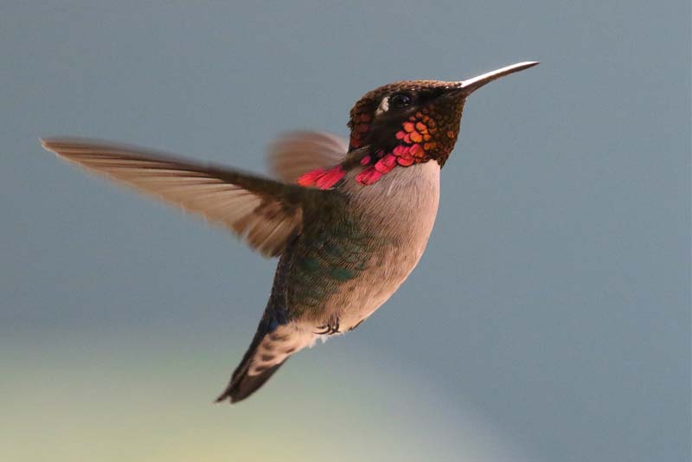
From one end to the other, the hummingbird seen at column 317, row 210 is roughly 2 inches.
